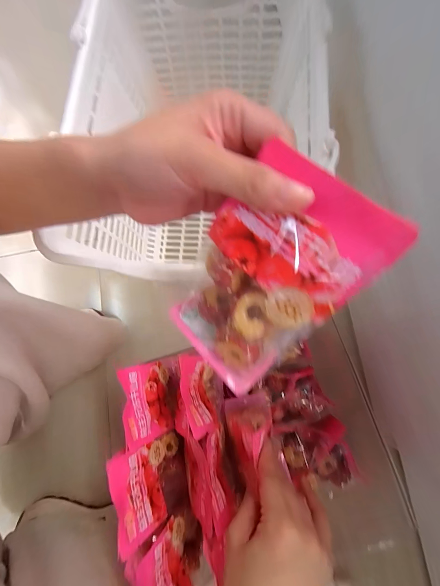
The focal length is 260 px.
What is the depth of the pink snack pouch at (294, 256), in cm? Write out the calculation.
Endpoints: (182, 332), (350, 185)
Actual size: about 13.0 cm
Size in the image = sqrt((350 - 182)^2 + (332 - 185)^2) = 223 px
Depth = focal length * actual size / size in the image = 260 * 13.0 / 223 = 15.2 cm
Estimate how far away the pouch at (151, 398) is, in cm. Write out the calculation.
Endpoints: (136, 365), (136, 448)
Actual size: about 9.8 cm
Size in the image = 448 - 365 = 83 px
Depth = focal length * actual size / size in the image = 260 * 9.8 / 83 = 30.7 cm
